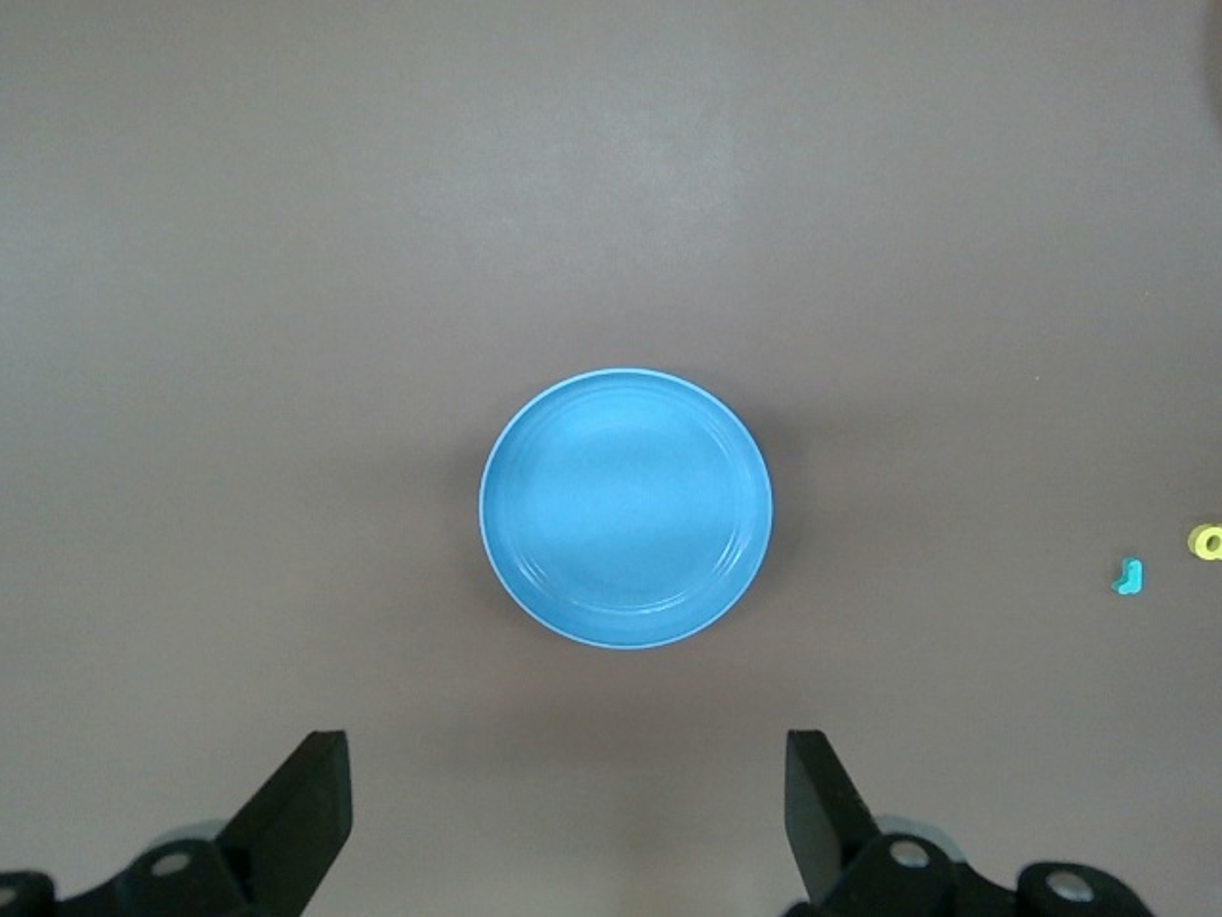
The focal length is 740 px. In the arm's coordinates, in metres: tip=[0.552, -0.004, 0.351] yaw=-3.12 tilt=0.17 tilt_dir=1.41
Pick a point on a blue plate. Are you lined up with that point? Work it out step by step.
Blue plate: pixel (629, 507)
Going straight down, the gripper lands at: (617, 425)
Gap right in the picture ~ 0.007 m
Gap up in the picture ~ -0.057 m
Picture right, in the arm's axes = (cos(yaw), sin(yaw)) = (cos(-3.12), sin(-3.12)) = (-1.000, -0.022)
Picture up, in the arm's axes = (-sin(yaw), cos(yaw)) = (0.022, -1.000)
Move = gap right * picture right + gap up * picture up = 0.007 * (-1.000, -0.022) + (-0.057) * (0.022, -1.000) = (-0.008, 0.057) m
New position = tip + move = (0.552, -0.004) + (-0.008, 0.057) = (0.544, 0.053) m
Length of the move = sqrt((-0.008)**2 + 0.057**2) = 0.058 m
Lined up (within 0.02 m)? 0.058 >= 0.02, so no
